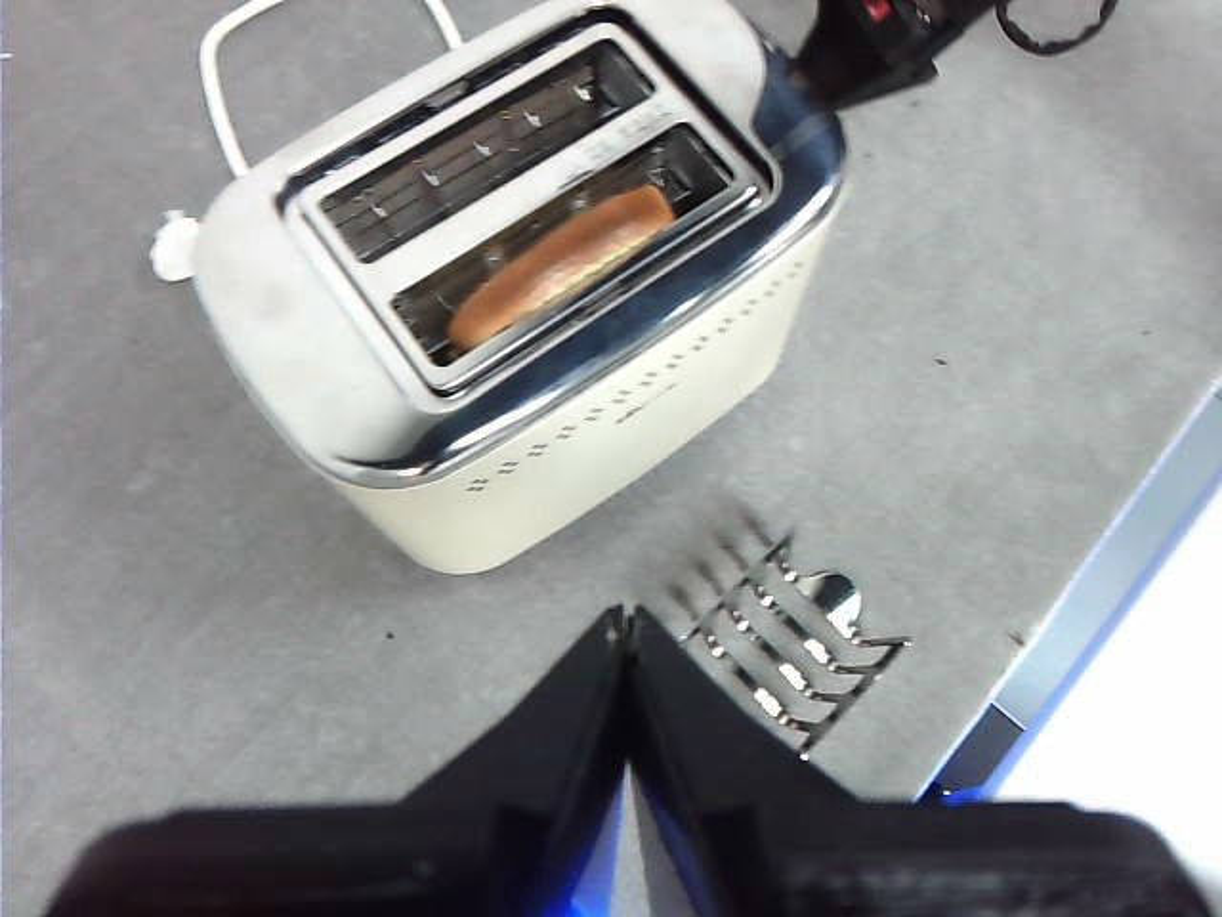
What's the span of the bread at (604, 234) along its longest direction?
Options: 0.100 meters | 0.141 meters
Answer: 0.100 meters
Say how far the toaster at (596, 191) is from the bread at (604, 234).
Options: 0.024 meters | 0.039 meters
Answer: 0.039 meters
